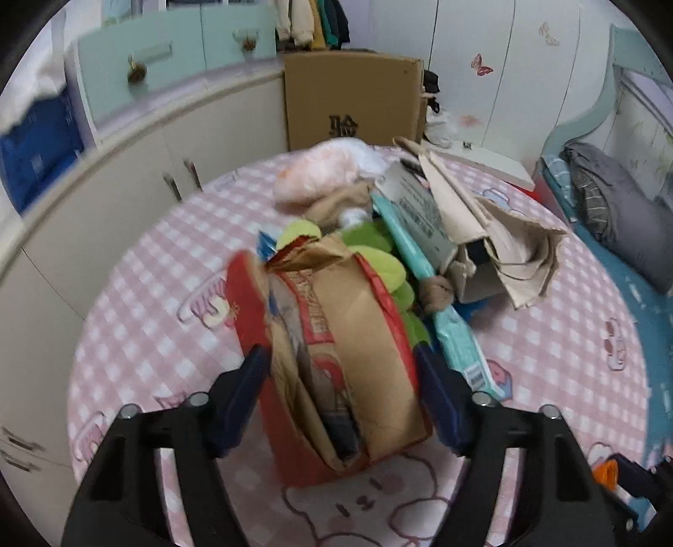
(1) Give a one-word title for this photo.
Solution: Clutter
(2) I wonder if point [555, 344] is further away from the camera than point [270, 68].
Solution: No.
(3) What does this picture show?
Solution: A robot gripper reaches towards a pile of paper packaging and other items on a round table with a pink checked cloth, in a room with cabinets and a bed.
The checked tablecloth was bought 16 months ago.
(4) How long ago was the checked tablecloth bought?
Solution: 16 months ago
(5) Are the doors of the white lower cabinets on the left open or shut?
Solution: They are shut.
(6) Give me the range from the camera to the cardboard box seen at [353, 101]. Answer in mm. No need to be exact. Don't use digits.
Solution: Six hundred seventy-six millimetres.
